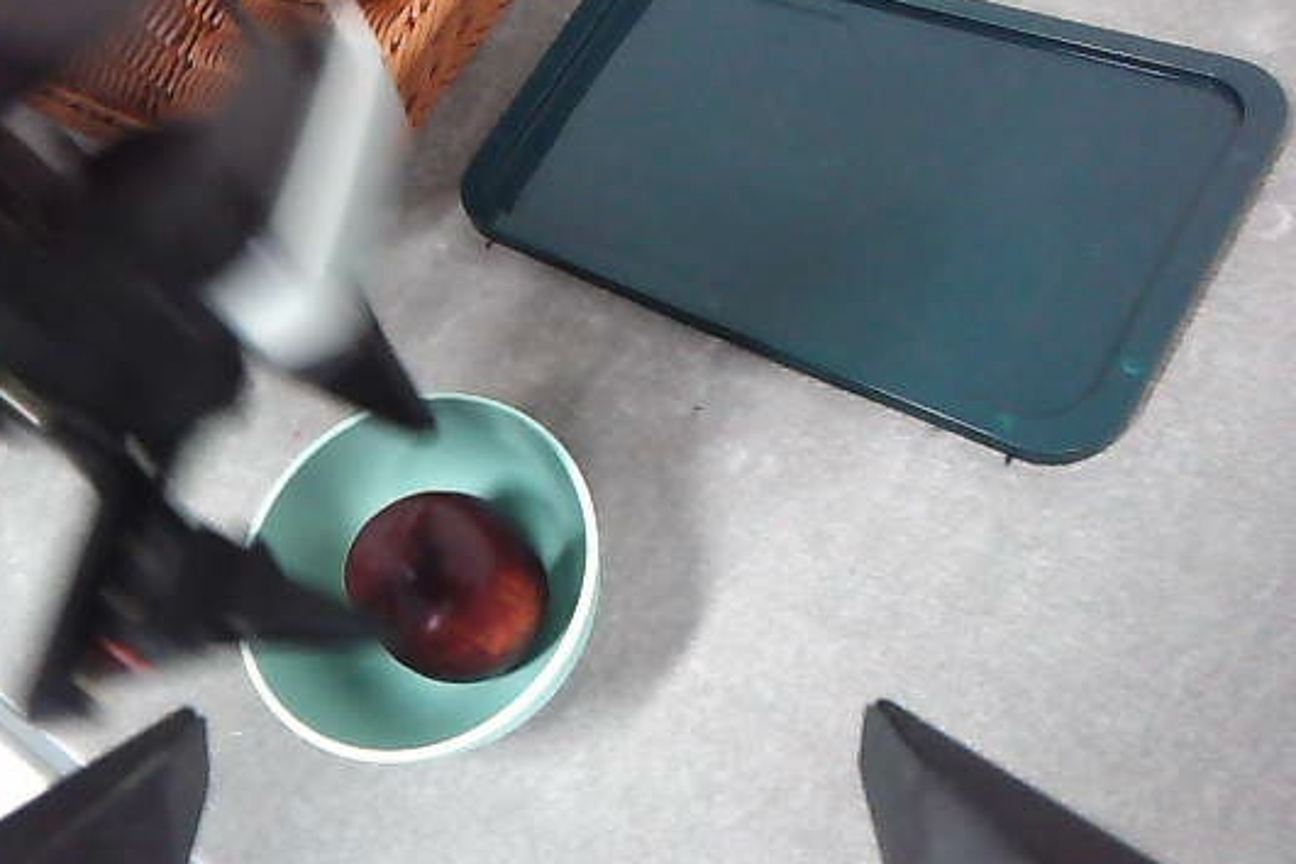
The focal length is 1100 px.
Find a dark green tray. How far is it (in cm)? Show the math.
Pixel: (945, 203)
Endpoints: (565, 30), (1196, 285)
Span in pixels = sqrt((1196 - 565)^2 + (285 - 30)^2) = 681 px
Actual span ≈ 26.6 cm
Depth = focal length * actual span / span in pixels = 1100 * 26.6 / 681 = 43.0 cm
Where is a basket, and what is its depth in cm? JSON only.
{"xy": [169, 62], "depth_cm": 52.6}
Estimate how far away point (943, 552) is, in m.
0.349
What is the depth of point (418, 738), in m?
0.340
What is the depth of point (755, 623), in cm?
35.8
